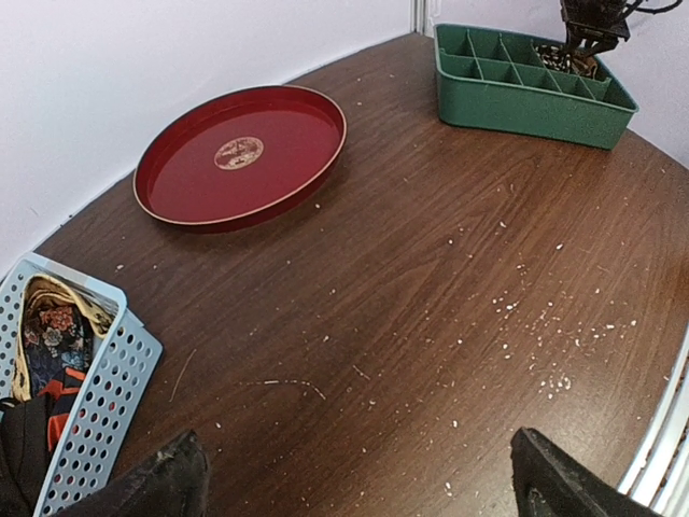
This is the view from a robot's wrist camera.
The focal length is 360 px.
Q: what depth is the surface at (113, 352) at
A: About 23.9 cm.
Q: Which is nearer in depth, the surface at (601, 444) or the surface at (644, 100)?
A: The surface at (601, 444).
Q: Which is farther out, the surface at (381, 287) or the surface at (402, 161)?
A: The surface at (402, 161).
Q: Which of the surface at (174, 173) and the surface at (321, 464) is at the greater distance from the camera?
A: The surface at (174, 173).
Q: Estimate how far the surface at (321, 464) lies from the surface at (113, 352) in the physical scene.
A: About 18.7 cm.
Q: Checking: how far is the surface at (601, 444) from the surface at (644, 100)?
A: About 58.4 cm.
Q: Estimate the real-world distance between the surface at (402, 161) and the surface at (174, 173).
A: About 31.2 cm.
